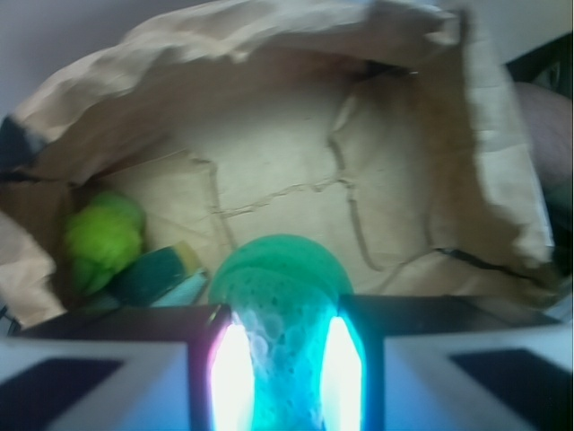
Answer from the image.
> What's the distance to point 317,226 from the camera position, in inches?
9.7
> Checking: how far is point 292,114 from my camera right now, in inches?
9.5
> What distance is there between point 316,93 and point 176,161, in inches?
5.0
